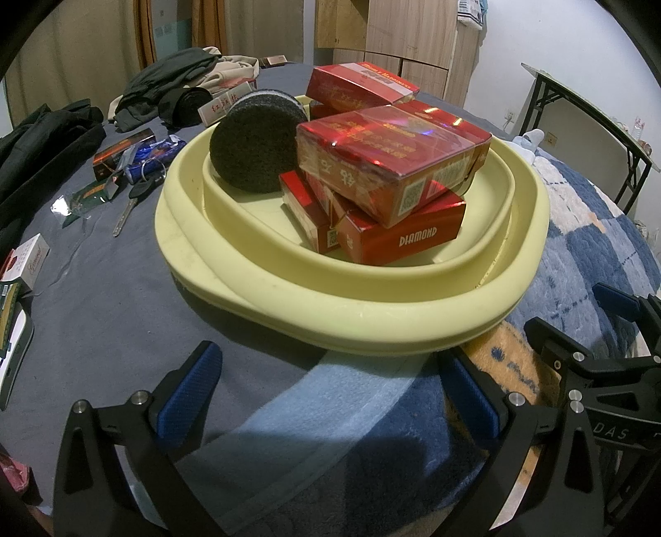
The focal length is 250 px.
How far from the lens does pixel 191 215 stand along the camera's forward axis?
9.3 centimetres

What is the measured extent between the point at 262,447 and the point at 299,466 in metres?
0.015

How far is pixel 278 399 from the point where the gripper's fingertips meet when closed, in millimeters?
49

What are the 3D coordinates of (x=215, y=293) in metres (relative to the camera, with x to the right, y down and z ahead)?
(-0.037, 0.007, 0.081)

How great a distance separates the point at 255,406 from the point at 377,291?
0.066 metres

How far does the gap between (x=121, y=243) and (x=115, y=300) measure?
2.03 inches

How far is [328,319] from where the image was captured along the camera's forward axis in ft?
0.246

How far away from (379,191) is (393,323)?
42mm

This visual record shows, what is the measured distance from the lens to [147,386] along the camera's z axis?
9.0 centimetres

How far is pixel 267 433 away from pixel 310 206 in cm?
9.4

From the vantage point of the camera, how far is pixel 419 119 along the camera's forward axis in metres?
0.098

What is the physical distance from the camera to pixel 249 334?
0.358 feet

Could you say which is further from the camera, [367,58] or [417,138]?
[367,58]

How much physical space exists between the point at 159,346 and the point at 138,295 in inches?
1.48

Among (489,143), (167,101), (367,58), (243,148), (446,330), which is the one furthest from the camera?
(367,58)

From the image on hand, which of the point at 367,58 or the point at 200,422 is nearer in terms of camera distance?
the point at 200,422

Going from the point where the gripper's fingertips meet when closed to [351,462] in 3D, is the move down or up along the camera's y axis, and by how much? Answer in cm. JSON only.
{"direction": "down", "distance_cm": 3.5}

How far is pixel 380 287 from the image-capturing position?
0.087 metres

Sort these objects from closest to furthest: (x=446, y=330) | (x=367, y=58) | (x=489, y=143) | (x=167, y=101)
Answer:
(x=446, y=330)
(x=489, y=143)
(x=167, y=101)
(x=367, y=58)

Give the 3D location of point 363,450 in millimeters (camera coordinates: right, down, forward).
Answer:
(14, 66, 78)

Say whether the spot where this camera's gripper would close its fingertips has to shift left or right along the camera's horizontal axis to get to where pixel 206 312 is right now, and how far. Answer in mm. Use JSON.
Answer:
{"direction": "left", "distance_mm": 58}

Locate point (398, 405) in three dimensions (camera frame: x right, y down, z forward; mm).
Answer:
(29, 52, 87)

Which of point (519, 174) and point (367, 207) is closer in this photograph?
point (367, 207)

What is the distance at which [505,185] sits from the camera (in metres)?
0.146

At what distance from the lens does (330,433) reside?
0.257ft

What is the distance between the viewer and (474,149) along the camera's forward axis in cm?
9.0

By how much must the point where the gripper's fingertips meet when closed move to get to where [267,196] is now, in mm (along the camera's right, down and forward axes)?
(-36, -84, 24)
